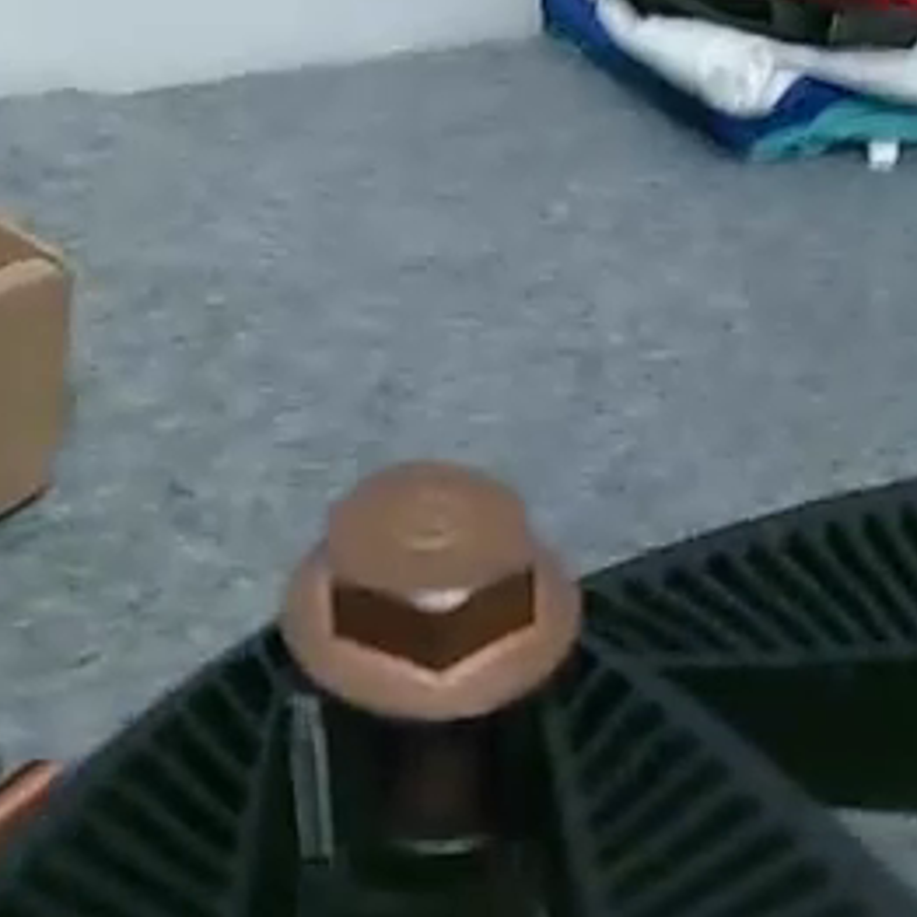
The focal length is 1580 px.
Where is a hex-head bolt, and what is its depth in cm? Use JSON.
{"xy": [428, 614], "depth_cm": 11.4}
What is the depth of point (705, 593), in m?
0.147
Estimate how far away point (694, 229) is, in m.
0.594
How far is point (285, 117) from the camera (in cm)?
59.6
